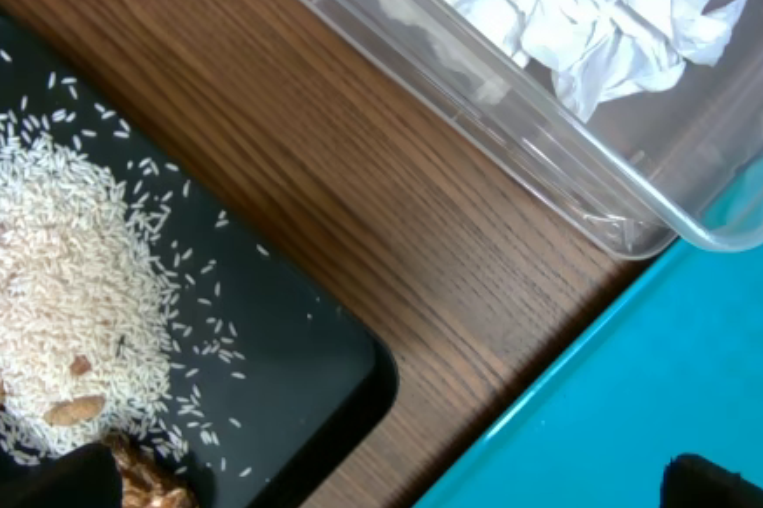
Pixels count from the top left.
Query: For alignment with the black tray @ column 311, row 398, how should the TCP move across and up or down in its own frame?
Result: Move the gripper 4.1 centimetres left and 11.0 centimetres down.
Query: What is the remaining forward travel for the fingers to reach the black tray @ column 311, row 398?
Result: 16.0 centimetres along the approach axis.
